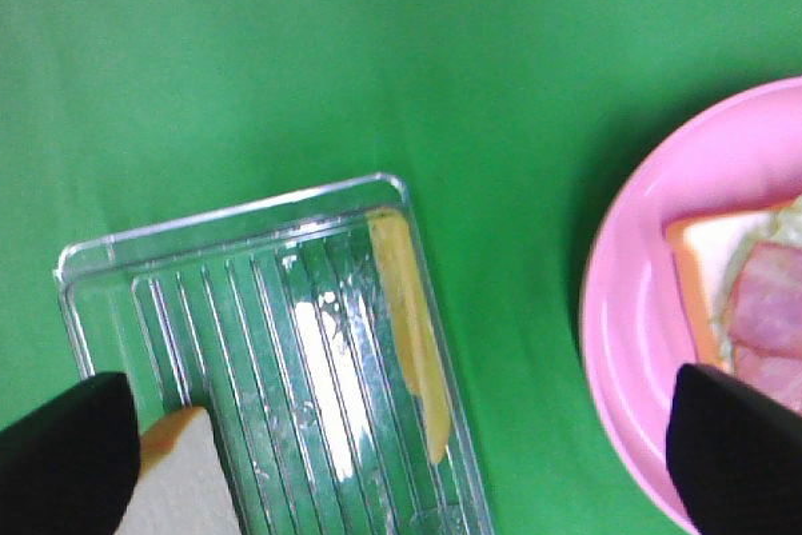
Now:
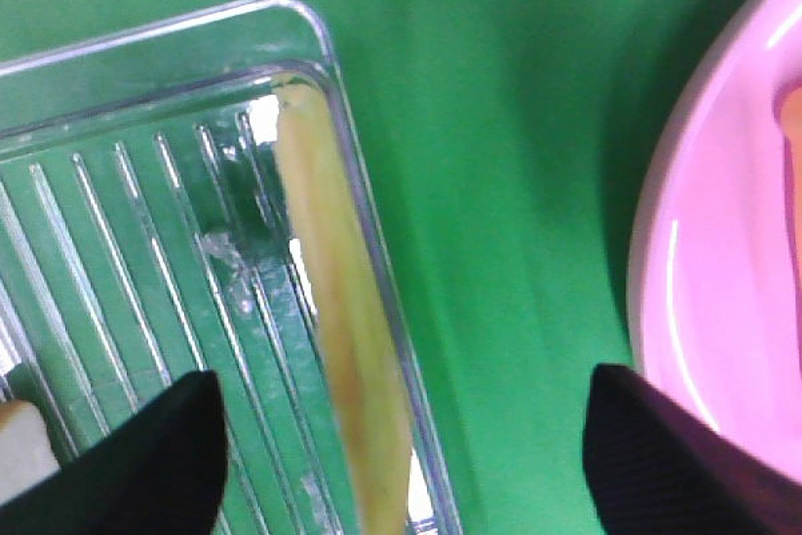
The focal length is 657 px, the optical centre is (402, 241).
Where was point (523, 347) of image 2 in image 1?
[519, 384]
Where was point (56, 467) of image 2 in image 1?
[220, 453]
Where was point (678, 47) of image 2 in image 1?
[603, 198]
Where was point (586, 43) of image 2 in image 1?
[549, 195]
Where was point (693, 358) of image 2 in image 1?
[628, 390]
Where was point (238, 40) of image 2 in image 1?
[350, 192]
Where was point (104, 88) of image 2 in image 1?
[274, 218]
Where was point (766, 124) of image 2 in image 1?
[659, 243]
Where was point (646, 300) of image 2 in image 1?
[588, 343]
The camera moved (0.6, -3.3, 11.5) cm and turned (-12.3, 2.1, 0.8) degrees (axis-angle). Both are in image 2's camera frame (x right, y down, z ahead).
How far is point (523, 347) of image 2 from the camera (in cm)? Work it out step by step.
Same point in image 1: (519, 384)
Lens distortion: small
Without the rotation = (519, 384) rotated by (12.3, -2.1, -0.8) degrees = (493, 239)
Shift in y = 239 - 347 = -108 px
Pixels from centre = 239 - 241 = -2 px
Depth = (focal length * move down - pixels from centre * move ahead) / shift = (657 * (-3.3) - (-2) * 11.5) / (-108) = (-2168.1 - (-23)) / (-108) = -2145.1 / (-108) = 19.9 cm
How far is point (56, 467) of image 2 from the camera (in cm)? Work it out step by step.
Same point in image 1: (220, 453)
Lens distortion: small
Without the rotation = (220, 453) rotated by (12.3, -2.1, -0.8) degrees = (204, 309)
Shift in y = 309 - 467 = -158 px
Pixels from centre = 309 - 241 = 68 px
Depth = (focal length * move down - pixels from centre * move ahead) / shift = (657 * (-3.3) - 68 * 11.5) / (-158) = (-2168.1 - 782) / (-158) = -2950.1 / (-158) = 18.7 cm
